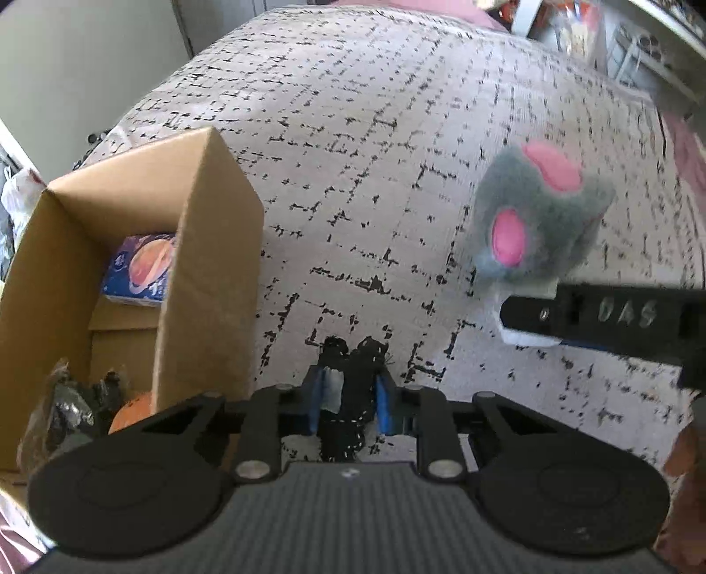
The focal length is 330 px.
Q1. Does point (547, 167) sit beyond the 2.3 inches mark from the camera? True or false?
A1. True

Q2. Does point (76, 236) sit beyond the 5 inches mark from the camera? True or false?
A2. True

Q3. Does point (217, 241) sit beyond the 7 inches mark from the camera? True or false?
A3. False

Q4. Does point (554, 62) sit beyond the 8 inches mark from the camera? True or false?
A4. True

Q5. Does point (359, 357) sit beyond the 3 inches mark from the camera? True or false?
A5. True

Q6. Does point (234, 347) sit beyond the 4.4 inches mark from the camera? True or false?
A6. True

